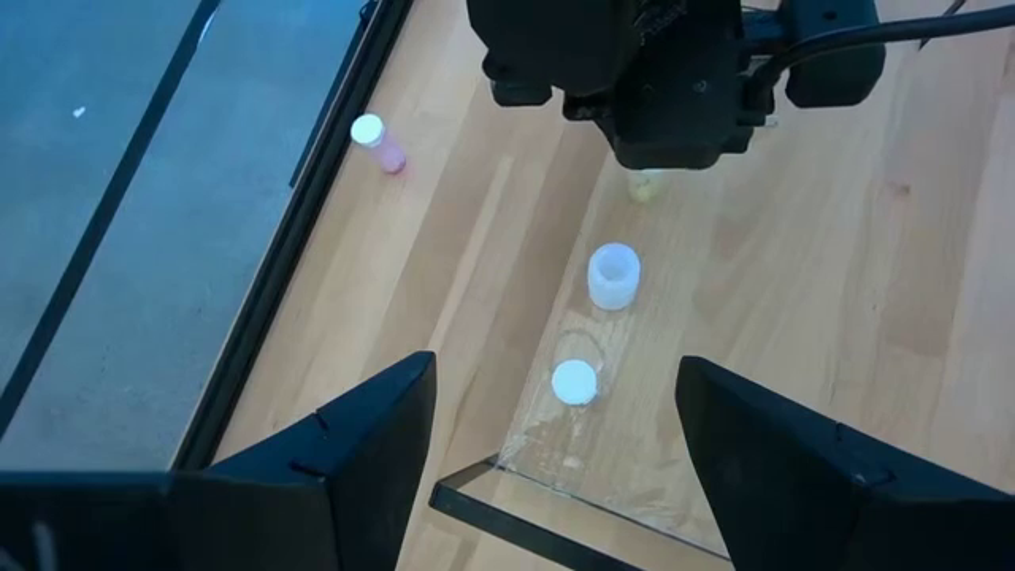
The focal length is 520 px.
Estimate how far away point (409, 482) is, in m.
0.088
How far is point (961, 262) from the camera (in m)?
0.386
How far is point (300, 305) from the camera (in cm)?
46.1
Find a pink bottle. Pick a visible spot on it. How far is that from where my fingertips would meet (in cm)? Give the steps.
Where the fingertips would meet: pixel (559, 379), depth ≈ 11.0 cm
Pink bottle: pixel (371, 137), depth ≈ 42.2 cm
Ahead = object depth - fingertip depth = 42.2 - 11.0 = 31.2 cm
Right of the fingertips ≈ -12.6 cm
Down from the fingertips ≈ -14.5 cm
Total distance = √(ahead² + right² + down²) = √(31.2² + (-12.6)² + (-14.5)²) = 36.6 cm
